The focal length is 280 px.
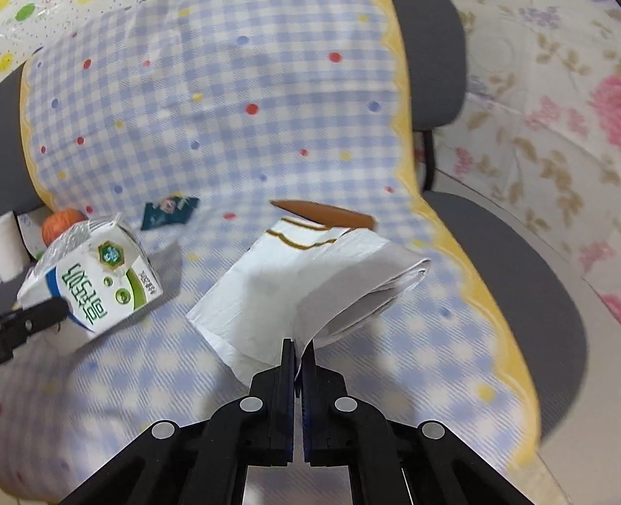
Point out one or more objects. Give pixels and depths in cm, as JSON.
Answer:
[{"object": "grey chair", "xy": [521, 287], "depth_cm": 21.4}]

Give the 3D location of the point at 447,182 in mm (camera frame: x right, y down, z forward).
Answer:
(293, -155, 541)

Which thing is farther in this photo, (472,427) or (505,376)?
(505,376)

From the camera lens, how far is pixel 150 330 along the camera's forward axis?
0.19m

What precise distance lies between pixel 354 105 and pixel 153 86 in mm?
263

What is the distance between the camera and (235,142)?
0.34 metres

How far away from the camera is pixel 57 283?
0.14 meters

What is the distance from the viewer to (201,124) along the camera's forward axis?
12.63 inches

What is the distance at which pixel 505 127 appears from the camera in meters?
0.36

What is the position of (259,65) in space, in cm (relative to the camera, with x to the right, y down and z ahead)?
(-6.0, -23.8, 29.4)

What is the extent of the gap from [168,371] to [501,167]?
1.827ft

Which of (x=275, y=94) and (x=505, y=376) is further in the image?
(x=275, y=94)

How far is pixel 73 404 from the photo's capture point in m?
0.13

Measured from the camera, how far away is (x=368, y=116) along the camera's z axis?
342 millimetres

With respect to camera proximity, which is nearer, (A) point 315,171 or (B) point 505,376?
(B) point 505,376

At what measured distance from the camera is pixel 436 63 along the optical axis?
301 mm

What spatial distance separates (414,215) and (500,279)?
0.430 feet

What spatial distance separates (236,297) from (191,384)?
0.07 m
